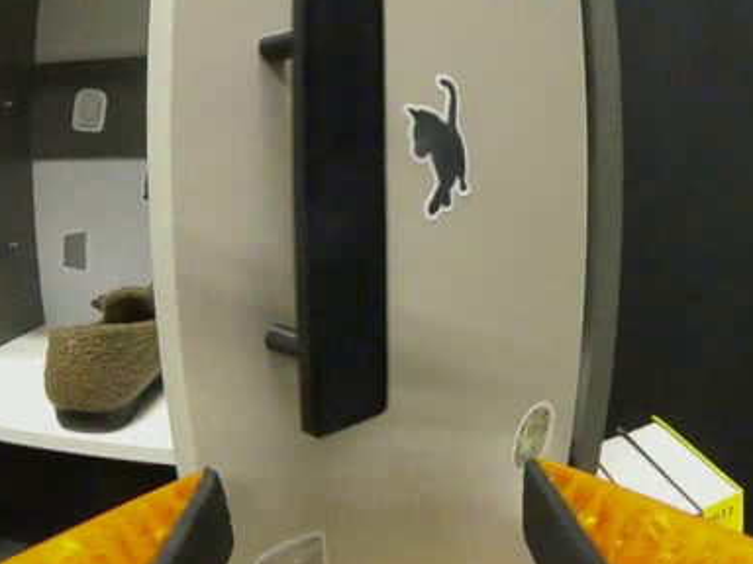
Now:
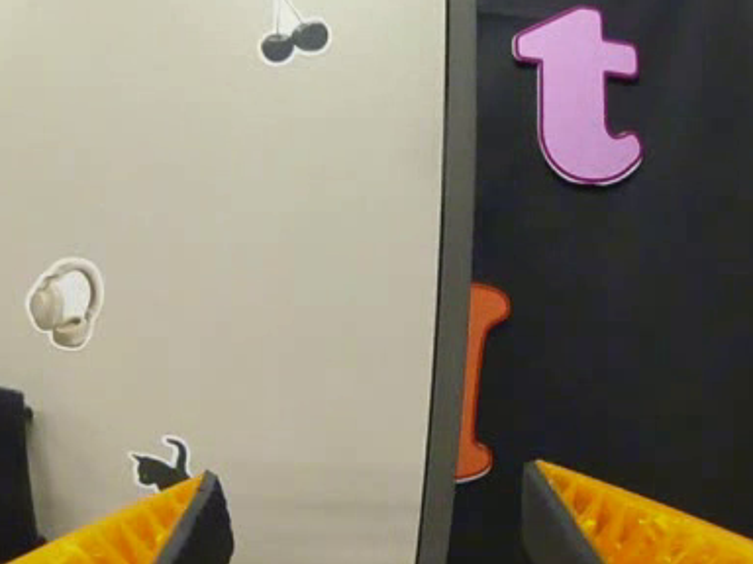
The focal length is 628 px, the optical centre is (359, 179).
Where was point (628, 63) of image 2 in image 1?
out of view
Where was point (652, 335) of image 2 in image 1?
[696, 127]
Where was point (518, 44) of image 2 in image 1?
out of view
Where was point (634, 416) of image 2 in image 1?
[688, 205]
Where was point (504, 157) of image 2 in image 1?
out of view
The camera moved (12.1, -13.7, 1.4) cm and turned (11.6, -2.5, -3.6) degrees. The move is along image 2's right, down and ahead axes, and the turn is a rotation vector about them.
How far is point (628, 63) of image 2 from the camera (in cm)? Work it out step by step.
In image 1: out of view, so can't triangulate
Depth ≈ 88.3 cm
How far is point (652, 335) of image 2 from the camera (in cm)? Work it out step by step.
In image 1: (696, 127)
Lens distortion: too large to triangulate
Depth ≈ 78.2 cm
